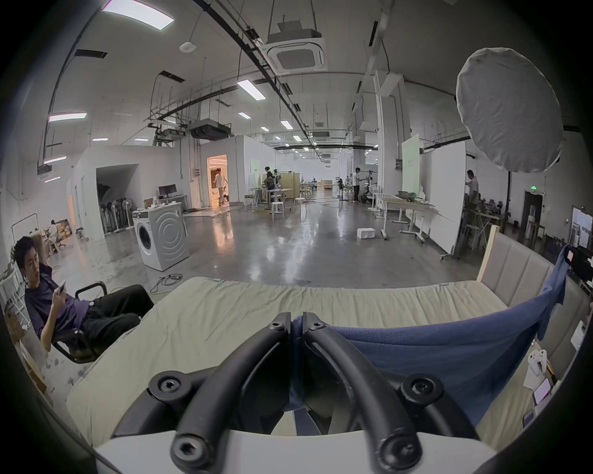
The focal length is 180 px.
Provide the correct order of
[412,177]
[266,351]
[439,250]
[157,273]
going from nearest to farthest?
[266,351], [157,273], [439,250], [412,177]

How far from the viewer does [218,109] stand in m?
5.147

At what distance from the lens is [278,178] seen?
256.43 inches

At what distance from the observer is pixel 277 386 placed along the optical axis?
69mm

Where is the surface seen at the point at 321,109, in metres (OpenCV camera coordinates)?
(1.060, -5.391, 6.049)

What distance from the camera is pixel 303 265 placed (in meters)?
2.195

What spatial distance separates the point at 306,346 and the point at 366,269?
215.0 cm

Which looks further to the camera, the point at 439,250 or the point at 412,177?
the point at 412,177

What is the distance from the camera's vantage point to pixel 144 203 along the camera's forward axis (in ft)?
14.861

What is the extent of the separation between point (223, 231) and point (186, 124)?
5108mm

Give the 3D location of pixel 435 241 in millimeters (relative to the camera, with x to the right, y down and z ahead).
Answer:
(2540, 64, 2577)

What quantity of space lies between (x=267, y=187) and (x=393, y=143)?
4509mm

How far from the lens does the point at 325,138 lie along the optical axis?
22.205ft

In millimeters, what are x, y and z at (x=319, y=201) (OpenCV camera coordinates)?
(865, -1370, 6617)

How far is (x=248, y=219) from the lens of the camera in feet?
15.509

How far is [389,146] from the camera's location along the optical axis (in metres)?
4.628

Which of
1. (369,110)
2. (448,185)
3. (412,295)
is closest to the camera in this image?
(412,295)

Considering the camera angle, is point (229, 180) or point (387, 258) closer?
point (387, 258)

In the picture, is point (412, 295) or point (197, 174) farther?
point (197, 174)

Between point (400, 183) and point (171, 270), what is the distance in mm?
6147

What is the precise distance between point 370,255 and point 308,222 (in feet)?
6.702

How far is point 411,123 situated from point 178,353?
7471mm

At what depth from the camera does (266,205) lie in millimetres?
6283
